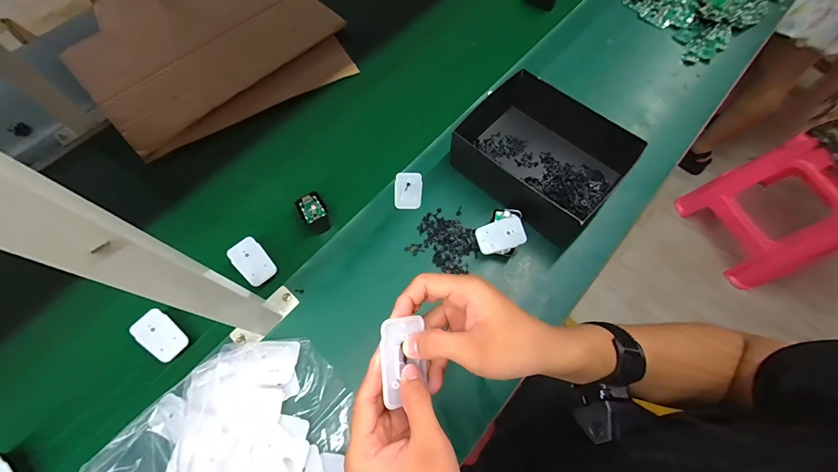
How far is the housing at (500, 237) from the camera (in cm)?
52.5
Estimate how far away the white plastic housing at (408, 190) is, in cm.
58.8
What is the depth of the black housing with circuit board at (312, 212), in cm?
57.4
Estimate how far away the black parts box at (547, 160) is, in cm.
57.4
